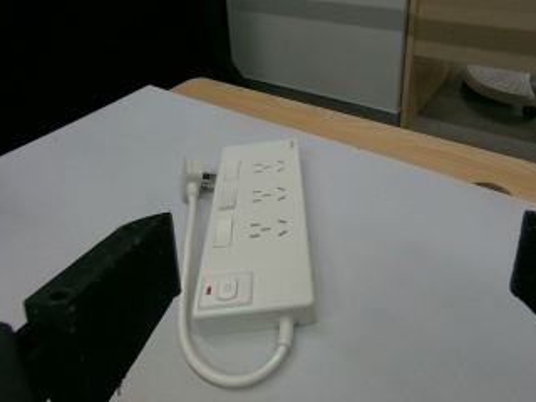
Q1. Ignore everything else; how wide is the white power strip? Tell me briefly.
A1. Close to 83 millimeters.

